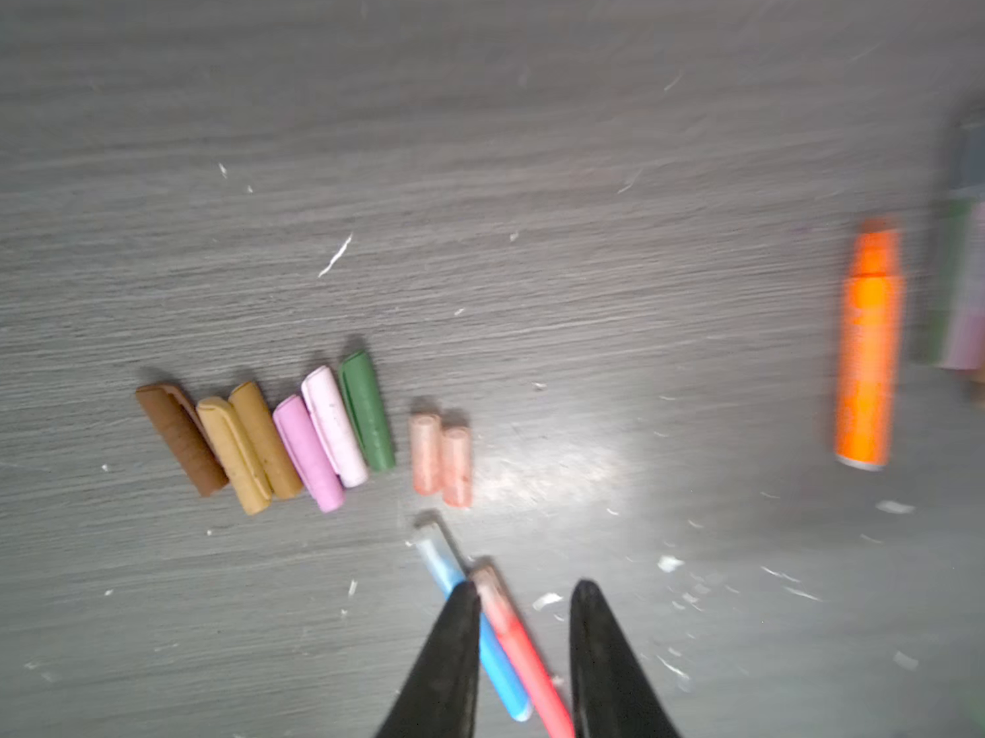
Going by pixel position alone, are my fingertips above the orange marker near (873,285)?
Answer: No
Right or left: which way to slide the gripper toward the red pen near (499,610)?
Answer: Left
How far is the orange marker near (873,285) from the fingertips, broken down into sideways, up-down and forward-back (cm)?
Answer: Right: 17.3 cm, then up: 2.0 cm, then forward: 14.4 cm
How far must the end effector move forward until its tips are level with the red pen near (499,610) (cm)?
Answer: 10.3 cm
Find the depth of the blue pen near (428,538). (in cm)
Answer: 23.7 cm
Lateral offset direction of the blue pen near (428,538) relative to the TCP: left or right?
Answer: Left
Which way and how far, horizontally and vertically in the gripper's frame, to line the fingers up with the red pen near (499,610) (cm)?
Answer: Left: 1.1 cm, then down: 14.4 cm
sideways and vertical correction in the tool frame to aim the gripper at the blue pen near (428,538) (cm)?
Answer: Left: 4.8 cm, then down: 9.9 cm
